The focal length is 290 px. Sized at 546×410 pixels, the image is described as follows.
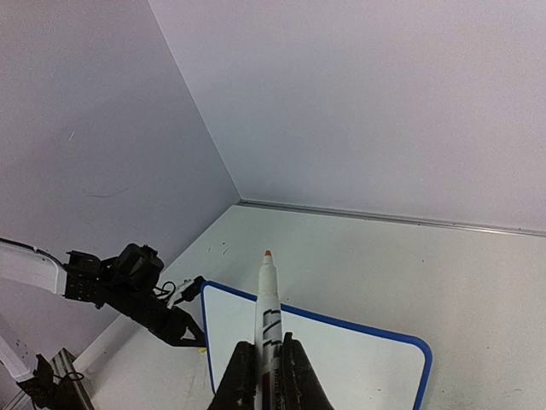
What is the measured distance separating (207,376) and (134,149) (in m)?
0.59

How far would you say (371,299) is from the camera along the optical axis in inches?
18.78

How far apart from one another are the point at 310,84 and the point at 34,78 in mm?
658

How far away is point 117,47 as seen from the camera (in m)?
0.65

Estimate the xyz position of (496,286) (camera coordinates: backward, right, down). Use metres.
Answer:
(-0.375, 0.382, 0.136)

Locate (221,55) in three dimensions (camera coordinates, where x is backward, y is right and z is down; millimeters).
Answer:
(-675, -117, -380)

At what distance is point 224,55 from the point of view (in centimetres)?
66.8

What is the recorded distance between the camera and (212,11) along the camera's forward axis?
1.971ft

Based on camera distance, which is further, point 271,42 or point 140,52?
point 140,52

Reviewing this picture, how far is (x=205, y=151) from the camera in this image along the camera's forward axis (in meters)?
0.91

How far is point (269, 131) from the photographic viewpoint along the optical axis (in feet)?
2.45

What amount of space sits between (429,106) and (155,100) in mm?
697

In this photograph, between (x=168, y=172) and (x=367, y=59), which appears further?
(x=168, y=172)

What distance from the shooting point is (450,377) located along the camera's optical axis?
0.30 m

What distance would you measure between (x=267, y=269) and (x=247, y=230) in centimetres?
69.1

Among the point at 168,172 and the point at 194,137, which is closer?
the point at 168,172

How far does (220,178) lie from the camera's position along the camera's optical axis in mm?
969
